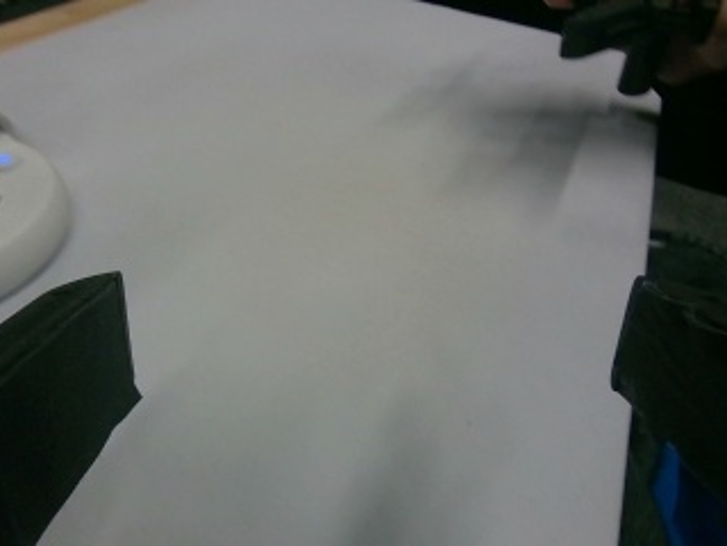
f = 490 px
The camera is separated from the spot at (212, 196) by 29.1 cm.
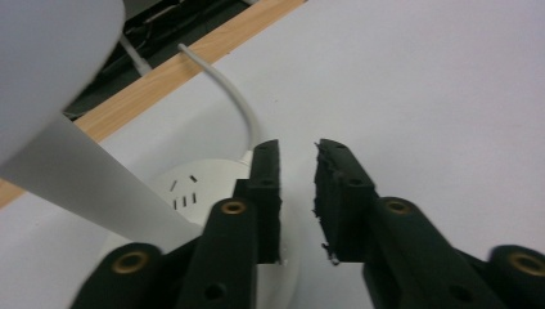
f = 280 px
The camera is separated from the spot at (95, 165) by 9.0 cm.
